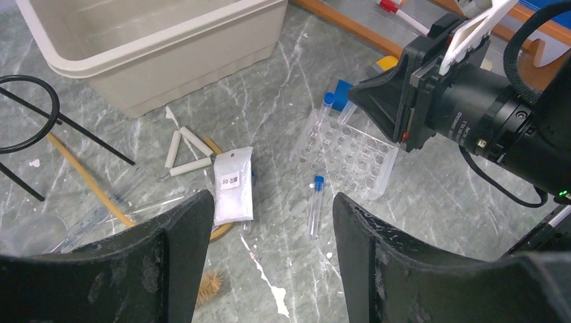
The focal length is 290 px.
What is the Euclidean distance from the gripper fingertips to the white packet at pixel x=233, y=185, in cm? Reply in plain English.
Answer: The white packet at pixel x=233, y=185 is 22 centimeters away.
